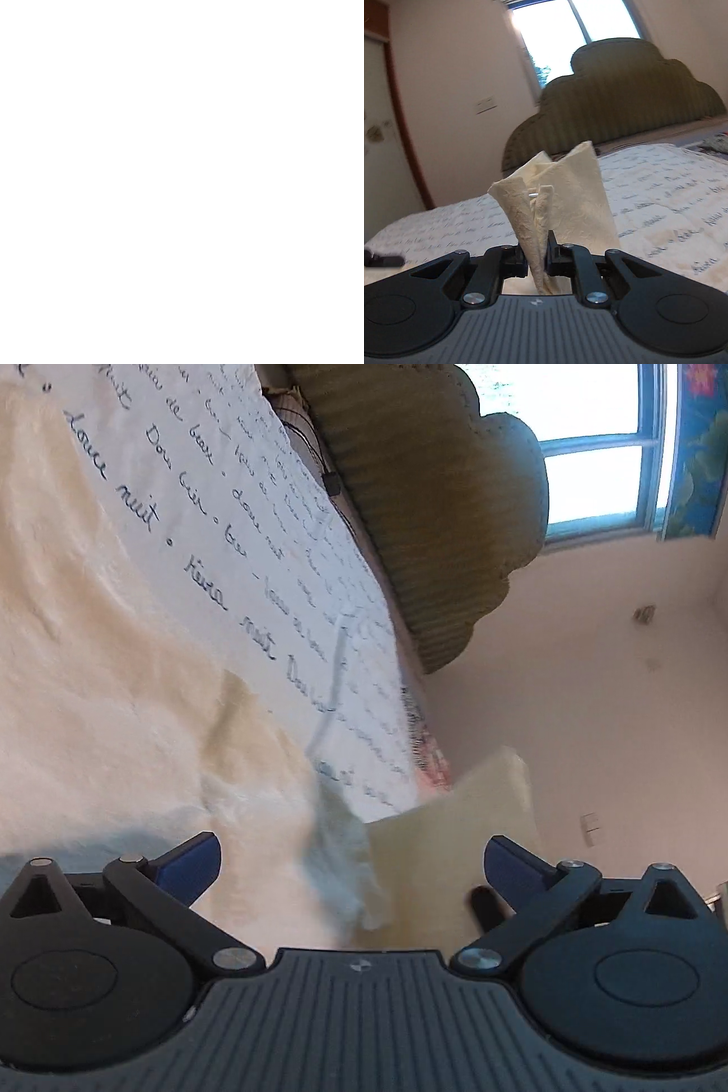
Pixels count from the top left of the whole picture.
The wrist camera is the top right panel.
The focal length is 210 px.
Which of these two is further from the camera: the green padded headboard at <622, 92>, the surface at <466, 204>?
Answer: the green padded headboard at <622, 92>
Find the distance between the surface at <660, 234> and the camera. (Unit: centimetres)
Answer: approximately 23.3 centimetres
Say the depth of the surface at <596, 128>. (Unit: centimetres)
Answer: approximately 152.1 centimetres
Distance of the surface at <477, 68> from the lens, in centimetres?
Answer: approximately 144.9 centimetres
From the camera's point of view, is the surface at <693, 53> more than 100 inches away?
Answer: no
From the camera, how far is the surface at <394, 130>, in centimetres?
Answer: approximately 146.1 centimetres
